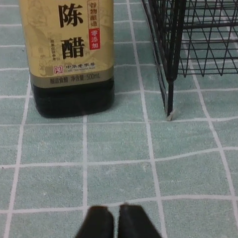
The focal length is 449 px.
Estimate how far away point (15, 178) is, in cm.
30.7
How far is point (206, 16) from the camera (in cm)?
47.5
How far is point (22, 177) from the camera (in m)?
0.308
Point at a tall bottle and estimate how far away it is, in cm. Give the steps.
Pixel: (70, 31)
Edge pixels: (23, 29), (113, 28)
Size in pixels = sqrt((113 - 23)^2 + (29 - 28)^2) = 90 px
Actual size ≈ 6.4 cm
Distance from the camera = focal length * actual size / size in pixels = 449 * 6.4 / 90 = 31.9 cm
